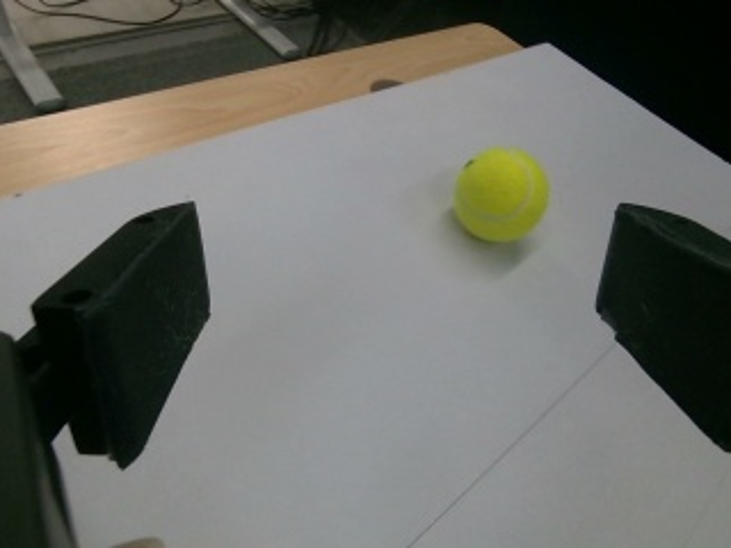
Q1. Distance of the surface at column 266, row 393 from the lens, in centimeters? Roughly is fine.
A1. 26 centimetres

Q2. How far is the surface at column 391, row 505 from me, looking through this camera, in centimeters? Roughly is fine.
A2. 24 centimetres

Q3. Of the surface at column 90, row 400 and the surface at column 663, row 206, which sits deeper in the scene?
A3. the surface at column 663, row 206

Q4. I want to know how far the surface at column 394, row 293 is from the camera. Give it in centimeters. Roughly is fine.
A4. 32 centimetres

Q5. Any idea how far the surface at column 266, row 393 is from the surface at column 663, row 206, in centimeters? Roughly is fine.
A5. 40 centimetres

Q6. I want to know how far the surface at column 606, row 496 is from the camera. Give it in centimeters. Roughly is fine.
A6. 26 centimetres

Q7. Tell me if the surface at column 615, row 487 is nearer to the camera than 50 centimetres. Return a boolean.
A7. true

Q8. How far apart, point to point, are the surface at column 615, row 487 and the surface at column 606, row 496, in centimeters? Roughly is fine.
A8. 1 centimetre

